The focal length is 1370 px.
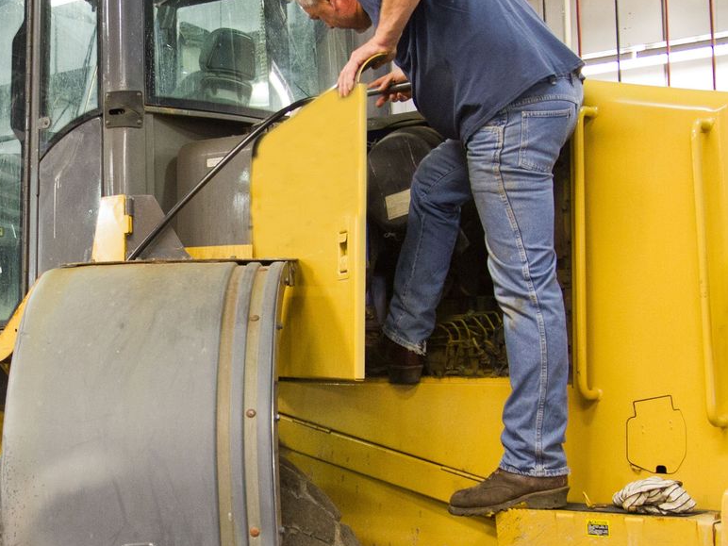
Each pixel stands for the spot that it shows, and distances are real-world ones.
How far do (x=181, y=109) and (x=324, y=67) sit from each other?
65 centimetres

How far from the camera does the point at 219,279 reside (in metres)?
3.05

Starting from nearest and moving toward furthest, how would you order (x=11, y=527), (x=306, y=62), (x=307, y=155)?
(x=11, y=527)
(x=307, y=155)
(x=306, y=62)

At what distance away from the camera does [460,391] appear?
3.42 metres

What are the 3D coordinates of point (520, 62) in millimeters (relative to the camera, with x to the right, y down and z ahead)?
(353, -479, 3250)

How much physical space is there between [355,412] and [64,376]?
91 cm

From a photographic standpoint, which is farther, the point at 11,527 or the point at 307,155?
the point at 307,155

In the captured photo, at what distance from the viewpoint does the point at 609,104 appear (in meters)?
3.38

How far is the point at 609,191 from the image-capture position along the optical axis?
10.9ft

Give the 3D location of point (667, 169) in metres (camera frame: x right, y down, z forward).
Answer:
(0.69, -0.23, 3.27)

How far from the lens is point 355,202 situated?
318cm

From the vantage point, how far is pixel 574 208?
3.35m

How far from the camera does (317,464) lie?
142 inches

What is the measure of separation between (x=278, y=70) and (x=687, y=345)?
161 cm

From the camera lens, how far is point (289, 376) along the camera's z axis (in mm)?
3263

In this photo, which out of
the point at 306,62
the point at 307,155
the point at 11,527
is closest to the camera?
the point at 11,527

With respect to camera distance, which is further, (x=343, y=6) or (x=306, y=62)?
(x=306, y=62)

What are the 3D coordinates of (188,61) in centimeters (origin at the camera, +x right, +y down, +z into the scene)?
(-51, -61, 397)

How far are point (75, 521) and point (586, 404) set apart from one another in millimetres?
1250

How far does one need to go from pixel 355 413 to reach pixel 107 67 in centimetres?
121

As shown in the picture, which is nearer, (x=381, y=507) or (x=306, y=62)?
(x=381, y=507)

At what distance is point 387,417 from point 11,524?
1.08 metres

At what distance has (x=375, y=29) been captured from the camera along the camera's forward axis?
11.0 ft
